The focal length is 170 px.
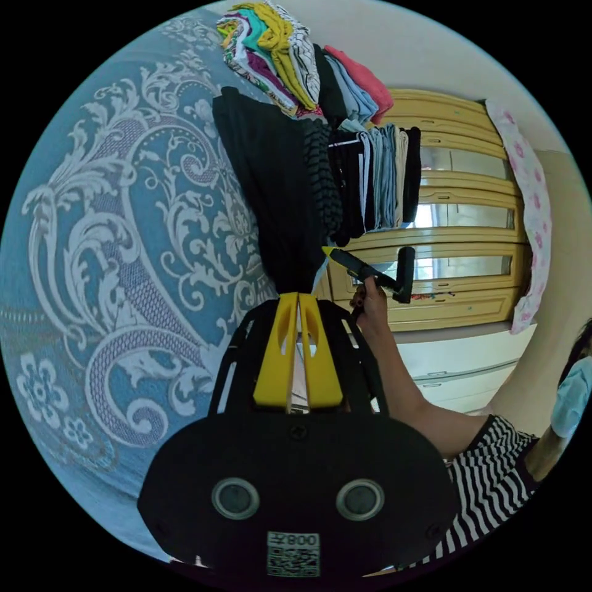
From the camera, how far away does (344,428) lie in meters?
0.046

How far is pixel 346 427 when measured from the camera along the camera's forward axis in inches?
1.83

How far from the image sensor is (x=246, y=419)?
4.9 centimetres

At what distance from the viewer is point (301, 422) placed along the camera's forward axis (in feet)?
0.160

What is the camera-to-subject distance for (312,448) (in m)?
0.042
